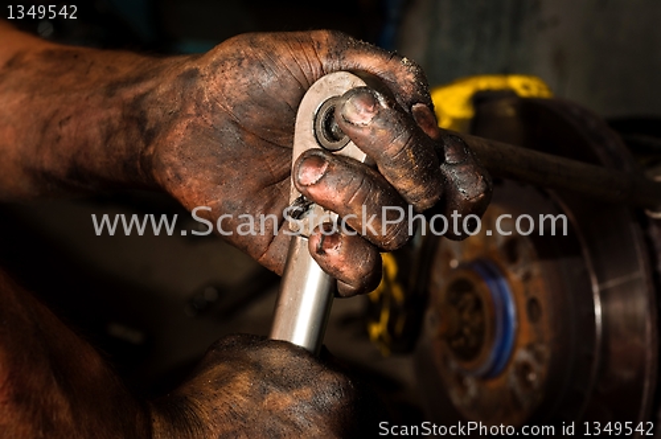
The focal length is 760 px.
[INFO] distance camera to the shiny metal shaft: 320 mm.
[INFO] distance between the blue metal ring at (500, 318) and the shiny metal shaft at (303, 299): 228 mm.
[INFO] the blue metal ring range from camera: 508 mm.
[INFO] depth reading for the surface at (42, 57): 455 mm.
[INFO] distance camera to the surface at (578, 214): 452 mm.
